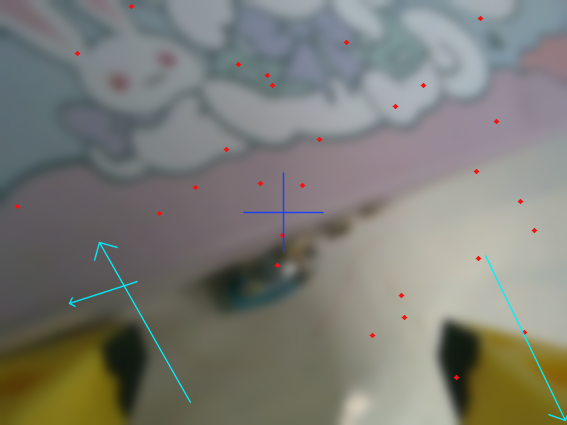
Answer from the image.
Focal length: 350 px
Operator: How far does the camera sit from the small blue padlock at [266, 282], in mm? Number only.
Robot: 104
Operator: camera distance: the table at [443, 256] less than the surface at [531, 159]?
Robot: Yes.
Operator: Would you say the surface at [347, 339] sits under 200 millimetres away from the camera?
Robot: Yes.
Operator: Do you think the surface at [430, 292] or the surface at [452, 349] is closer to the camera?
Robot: surface at [452, 349]
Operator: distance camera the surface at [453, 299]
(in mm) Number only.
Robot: 143
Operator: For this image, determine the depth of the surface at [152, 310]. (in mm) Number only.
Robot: 101
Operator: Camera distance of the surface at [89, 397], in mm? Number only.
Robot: 71
